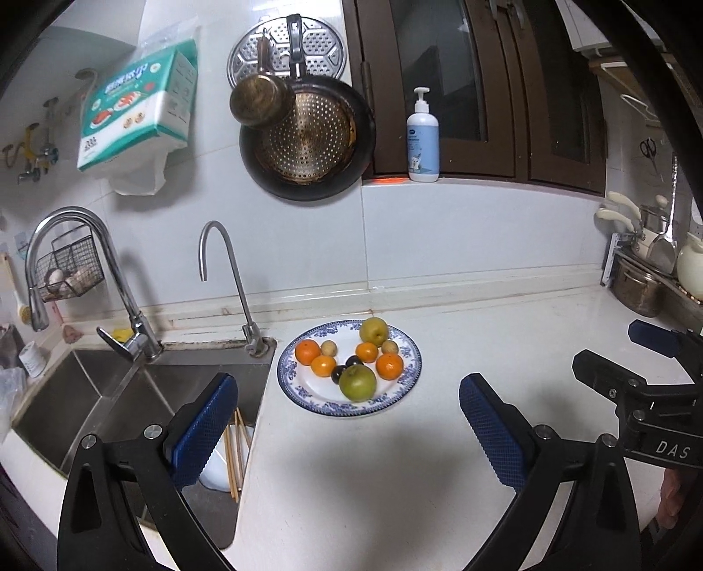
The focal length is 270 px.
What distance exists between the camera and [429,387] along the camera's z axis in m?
0.35

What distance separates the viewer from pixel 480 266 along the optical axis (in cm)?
51.6

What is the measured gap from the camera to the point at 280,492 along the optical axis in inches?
8.89

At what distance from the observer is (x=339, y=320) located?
521mm

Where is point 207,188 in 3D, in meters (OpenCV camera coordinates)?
(-0.257, -0.200, 0.414)

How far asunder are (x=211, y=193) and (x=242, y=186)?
0.205 feet

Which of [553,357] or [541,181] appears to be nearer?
[553,357]

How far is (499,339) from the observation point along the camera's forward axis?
41.8 cm

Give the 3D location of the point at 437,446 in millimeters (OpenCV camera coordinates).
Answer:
(102, 169, 263)

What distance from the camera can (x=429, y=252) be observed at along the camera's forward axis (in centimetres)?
49.8

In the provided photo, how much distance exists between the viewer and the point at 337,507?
0.688 ft

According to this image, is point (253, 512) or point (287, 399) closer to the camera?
point (253, 512)

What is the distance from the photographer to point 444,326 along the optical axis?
0.47m

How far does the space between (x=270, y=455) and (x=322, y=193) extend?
391mm

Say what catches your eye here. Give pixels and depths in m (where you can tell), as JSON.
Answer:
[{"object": "steel sink", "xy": [88, 408]}, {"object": "blue-patterned white plate", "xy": [397, 390], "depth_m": 0.337}, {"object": "soap bottle", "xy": [422, 138], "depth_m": 0.398}]

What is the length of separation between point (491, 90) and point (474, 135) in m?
0.12

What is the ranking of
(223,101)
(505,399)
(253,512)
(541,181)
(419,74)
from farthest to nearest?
(541,181)
(419,74)
(223,101)
(505,399)
(253,512)

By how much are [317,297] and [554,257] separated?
570 mm
